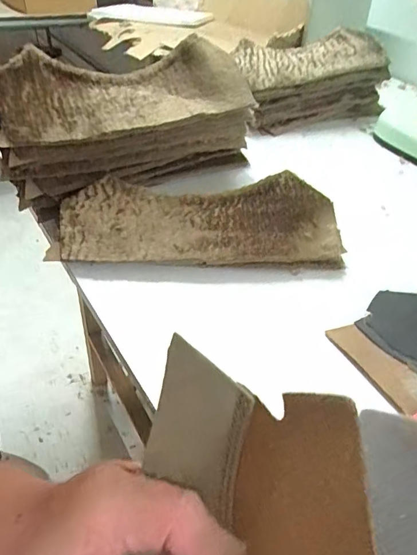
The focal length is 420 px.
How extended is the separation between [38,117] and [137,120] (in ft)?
0.396

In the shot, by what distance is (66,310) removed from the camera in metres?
1.391

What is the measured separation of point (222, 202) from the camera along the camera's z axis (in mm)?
549

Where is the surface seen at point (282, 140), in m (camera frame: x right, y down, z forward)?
(0.140, -0.260, 0.805)

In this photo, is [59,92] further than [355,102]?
No

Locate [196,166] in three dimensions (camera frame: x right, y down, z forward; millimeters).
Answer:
(-18, -170, 648)

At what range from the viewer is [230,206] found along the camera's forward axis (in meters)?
0.546

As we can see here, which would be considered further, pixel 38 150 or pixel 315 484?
pixel 38 150

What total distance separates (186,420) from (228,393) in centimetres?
2.1

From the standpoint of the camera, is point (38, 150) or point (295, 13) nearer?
point (38, 150)

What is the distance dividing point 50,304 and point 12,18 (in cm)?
106.6

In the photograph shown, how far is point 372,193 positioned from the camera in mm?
680

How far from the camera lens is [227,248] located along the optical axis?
19.83 inches

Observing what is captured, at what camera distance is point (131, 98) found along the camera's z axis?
0.571 m

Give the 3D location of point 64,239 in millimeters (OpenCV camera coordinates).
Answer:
(-169, -45, 498)

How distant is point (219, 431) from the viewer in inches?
6.65

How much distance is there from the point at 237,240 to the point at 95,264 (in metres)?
0.170

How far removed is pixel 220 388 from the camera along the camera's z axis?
16.9cm

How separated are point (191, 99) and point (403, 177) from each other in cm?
39.2

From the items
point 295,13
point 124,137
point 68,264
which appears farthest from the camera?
point 295,13

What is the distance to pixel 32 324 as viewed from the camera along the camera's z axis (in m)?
1.338

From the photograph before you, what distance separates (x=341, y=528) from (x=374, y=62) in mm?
950

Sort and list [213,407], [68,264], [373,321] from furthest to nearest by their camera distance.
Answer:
[68,264]
[373,321]
[213,407]
